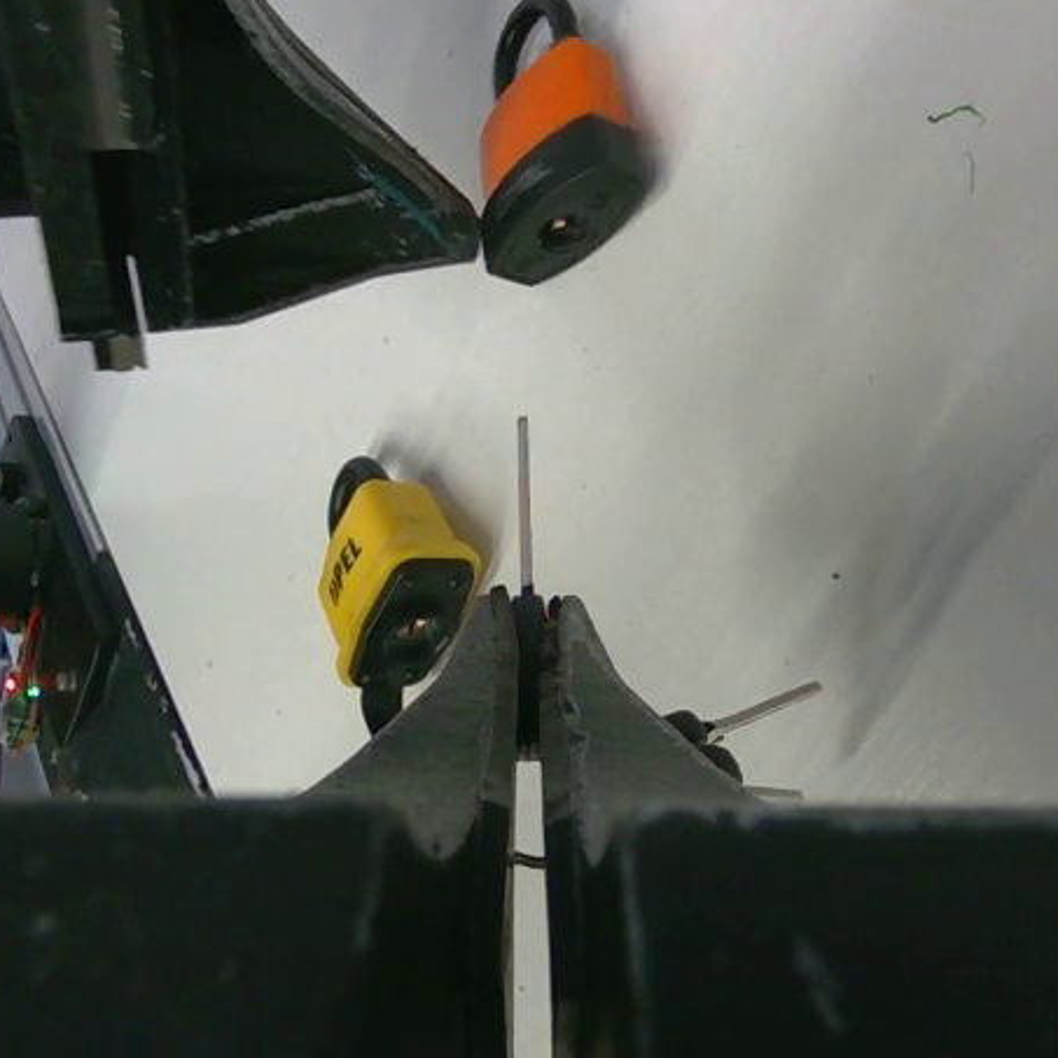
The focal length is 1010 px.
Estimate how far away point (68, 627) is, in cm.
47.0
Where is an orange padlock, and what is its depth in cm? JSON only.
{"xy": [566, 171], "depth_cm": 22.2}
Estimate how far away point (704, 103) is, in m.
0.227
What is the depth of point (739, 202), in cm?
21.8
